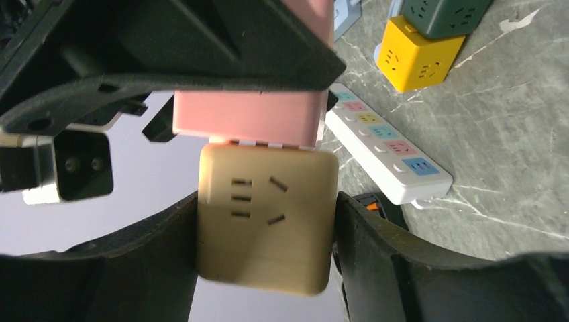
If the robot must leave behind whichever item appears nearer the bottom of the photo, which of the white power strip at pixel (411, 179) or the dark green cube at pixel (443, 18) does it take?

the dark green cube

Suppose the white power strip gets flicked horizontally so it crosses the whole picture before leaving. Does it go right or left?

left

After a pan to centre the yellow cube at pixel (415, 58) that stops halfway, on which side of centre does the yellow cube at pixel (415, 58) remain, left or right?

right

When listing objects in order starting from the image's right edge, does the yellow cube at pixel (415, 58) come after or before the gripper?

before

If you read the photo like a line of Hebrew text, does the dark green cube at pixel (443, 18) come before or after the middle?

before

